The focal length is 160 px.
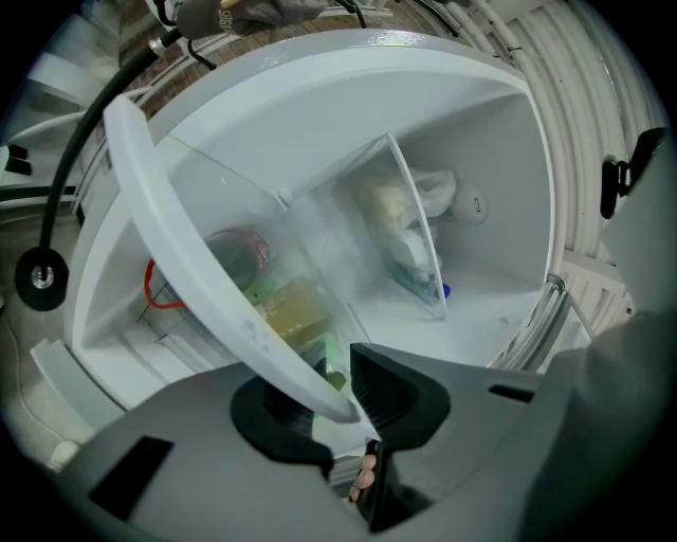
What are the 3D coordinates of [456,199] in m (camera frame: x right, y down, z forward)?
(0.309, -0.181, 0.344)

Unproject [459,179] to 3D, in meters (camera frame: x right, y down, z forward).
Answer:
(0.303, -0.223, 0.312)

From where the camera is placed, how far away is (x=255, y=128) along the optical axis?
76mm

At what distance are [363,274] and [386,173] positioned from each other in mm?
343

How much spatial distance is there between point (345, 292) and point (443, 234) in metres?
0.406

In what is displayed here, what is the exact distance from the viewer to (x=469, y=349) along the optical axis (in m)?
0.258

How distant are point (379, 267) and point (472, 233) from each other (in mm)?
328

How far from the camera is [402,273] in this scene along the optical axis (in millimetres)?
484

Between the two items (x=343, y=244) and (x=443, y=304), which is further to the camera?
(x=343, y=244)

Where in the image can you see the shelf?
(175, 228)

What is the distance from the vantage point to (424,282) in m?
0.394

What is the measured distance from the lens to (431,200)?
0.339 m

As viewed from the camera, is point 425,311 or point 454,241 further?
point 454,241

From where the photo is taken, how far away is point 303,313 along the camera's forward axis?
0.950 feet

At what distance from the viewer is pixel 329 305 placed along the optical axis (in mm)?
574

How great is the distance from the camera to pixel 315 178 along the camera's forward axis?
309 mm

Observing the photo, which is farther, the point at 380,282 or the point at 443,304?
the point at 380,282

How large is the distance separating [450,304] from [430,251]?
0.203 metres
